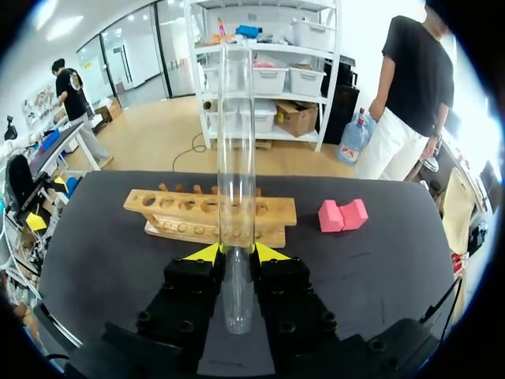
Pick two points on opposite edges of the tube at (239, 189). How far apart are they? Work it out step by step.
Actual size ≈ 2.0 cm
Opposite edges: (218, 189), (255, 189)
Apparent size = 255 − 218 = 37 px
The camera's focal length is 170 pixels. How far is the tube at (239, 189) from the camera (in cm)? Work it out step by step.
Depth = focal length × actual size ÷ apparent size = 170 × 2.0 ÷ 37 = 9.2 cm
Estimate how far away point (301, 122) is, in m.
1.367
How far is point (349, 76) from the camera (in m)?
1.164
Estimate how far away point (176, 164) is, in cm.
157.9
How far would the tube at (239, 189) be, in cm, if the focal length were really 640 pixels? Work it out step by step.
Depth = focal length × actual size ÷ apparent size = 640 × 2.0 ÷ 37 = 34.6 cm
